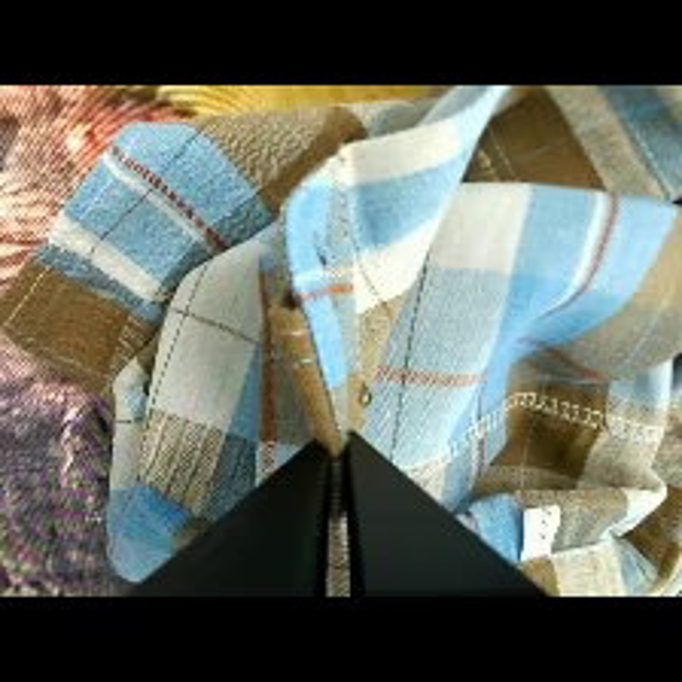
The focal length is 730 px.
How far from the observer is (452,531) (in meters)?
0.130

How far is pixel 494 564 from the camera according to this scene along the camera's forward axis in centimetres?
12.2
